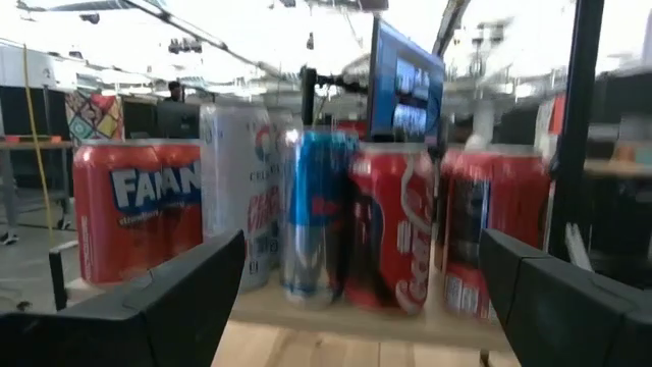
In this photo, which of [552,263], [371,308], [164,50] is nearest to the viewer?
[552,263]

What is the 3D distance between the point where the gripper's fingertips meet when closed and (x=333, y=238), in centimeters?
13.7

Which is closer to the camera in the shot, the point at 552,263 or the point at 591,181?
the point at 552,263

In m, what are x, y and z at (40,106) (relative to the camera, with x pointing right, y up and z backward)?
(-3.777, 1.047, -4.267)

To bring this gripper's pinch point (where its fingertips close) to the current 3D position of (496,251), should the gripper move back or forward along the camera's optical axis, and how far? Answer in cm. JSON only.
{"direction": "back", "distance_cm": 1.8}

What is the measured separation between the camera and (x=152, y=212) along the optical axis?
287 mm

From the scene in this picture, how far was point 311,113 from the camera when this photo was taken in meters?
1.27

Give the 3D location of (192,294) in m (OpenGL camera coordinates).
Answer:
(-0.030, -0.024, -0.072)

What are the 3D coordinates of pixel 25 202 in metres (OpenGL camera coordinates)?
(-3.334, -0.173, -3.590)

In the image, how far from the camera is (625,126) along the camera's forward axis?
2355mm

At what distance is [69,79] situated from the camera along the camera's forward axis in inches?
176.66

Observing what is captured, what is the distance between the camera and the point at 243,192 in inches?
10.20

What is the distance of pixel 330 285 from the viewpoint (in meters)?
0.25

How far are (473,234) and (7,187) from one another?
451.6 centimetres

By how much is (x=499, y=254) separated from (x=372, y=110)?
102.1cm

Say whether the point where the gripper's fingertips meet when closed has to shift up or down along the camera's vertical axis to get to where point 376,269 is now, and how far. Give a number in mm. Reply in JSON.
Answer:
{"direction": "down", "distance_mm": 38}

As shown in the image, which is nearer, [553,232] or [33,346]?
[33,346]

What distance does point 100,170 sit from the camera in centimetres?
25.9

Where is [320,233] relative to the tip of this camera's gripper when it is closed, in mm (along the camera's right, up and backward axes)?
(-16, -15, -130)

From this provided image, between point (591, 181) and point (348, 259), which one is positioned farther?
point (591, 181)

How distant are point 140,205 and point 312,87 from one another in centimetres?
105.6

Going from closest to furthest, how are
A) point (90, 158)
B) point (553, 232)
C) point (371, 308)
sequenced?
point (371, 308), point (90, 158), point (553, 232)

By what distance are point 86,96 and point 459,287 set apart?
19.776 ft

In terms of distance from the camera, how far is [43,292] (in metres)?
2.24

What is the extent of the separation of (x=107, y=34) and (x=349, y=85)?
487.1 centimetres

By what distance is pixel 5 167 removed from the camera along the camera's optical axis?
3.23 m

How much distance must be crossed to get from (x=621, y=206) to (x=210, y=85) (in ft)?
16.89
